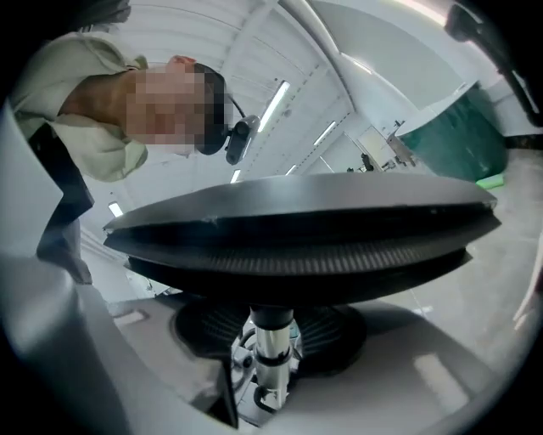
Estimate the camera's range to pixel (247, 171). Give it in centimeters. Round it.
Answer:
~430 centimeters.
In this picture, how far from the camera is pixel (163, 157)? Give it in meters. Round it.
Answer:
~1.94 meters.
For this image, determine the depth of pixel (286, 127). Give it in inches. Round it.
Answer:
~132 inches.
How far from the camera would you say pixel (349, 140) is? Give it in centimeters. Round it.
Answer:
~499 centimeters.
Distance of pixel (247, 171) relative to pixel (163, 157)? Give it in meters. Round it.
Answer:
~2.72 meters.
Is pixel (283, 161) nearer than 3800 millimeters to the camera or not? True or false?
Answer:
False.
